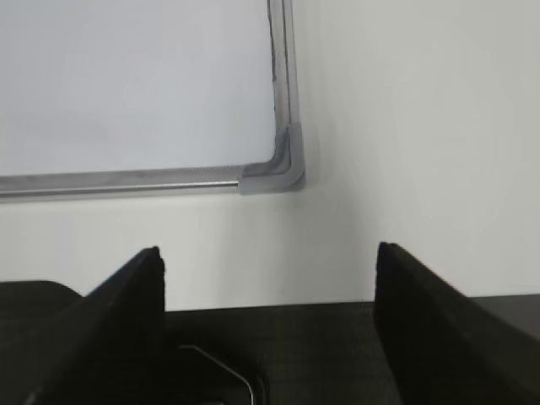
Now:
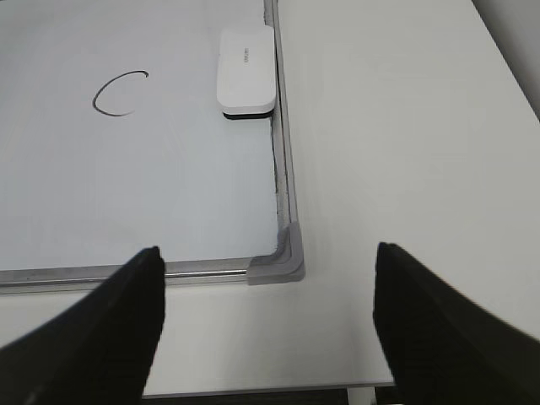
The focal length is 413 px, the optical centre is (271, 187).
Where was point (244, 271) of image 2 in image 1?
[236, 182]
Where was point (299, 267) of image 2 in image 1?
[300, 180]
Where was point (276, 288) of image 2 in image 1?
[273, 200]
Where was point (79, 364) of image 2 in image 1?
on the gripper
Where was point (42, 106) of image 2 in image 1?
out of view
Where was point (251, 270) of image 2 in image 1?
[244, 182]
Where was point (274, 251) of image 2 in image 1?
[271, 156]
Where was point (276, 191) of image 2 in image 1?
[273, 79]
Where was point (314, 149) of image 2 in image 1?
[322, 20]
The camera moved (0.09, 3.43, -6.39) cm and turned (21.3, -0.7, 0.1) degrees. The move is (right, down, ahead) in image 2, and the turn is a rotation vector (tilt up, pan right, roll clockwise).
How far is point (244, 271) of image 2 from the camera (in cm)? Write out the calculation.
In image 1: (236, 182)
Lens distortion: small
Corrected for the turn = (236, 182) rotated by (-21.3, 0.7, -0.1) degrees = (239, 342)
Parallax in y = 342 − 271 = 71 px
Pixels from centre = 342 − 187 = 155 px
Depth = (focal length × move down − pixels from centre × move ahead) / parallax = (413 × 3.43 − 155 × (-6.39)) / 71 = (1416.59 − (-990.45)) / 71 = 2407.04 / 71 = 33.9 cm
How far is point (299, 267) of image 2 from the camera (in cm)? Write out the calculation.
In image 1: (300, 180)
Lens distortion: small
Corrected for the turn = (300, 180) rotated by (-21.3, 0.7, -0.1) degrees = (307, 340)
Parallax in y = 340 − 267 = 73 px
Pixels from centre = 340 − 187 = 153 px
Depth = (focal length × move down − pixels from centre × move ahead) / parallax = (413 × 3.43 − 153 × (-6.39)) / 73 = (1416.59 − (-977.67)) / 73 = 2394.26 / 73 = 32.8 cm
